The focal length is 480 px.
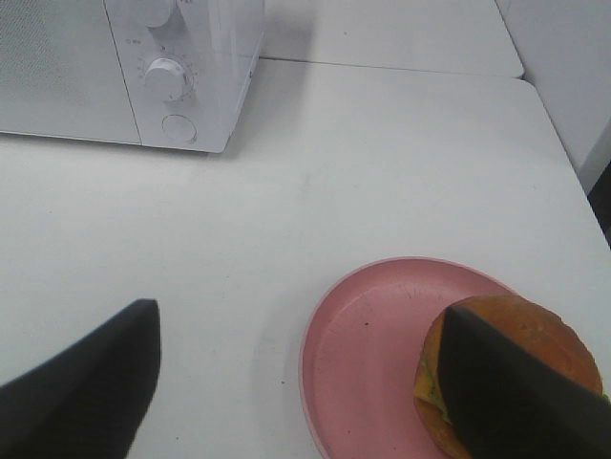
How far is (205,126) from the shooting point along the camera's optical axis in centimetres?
50.9

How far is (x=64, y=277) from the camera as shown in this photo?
429 millimetres

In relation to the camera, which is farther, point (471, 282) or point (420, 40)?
point (420, 40)

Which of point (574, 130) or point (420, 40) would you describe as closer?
point (574, 130)

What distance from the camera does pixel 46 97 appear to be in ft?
1.626

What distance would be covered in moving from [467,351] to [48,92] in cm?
51.2

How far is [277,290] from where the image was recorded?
42.6cm

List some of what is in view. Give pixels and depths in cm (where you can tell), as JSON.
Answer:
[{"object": "flat pink plate", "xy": [373, 345], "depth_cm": 38.3}, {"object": "burger", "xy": [512, 329]}]

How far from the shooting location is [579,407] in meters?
0.076

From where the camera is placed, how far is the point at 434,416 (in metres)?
0.321

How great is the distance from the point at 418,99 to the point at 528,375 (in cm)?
59.4

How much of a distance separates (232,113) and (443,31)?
0.428 metres

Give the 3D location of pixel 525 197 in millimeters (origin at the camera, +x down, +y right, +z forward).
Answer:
(-15, 237, 519)

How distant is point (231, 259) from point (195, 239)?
0.045 m

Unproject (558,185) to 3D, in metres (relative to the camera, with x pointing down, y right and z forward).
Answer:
(-0.029, 0.280, 0.533)

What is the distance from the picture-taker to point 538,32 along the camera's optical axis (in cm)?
68.7

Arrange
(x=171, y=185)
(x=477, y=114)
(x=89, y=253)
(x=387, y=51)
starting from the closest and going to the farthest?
(x=89, y=253) < (x=171, y=185) < (x=477, y=114) < (x=387, y=51)

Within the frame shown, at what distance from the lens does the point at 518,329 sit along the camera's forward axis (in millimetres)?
291
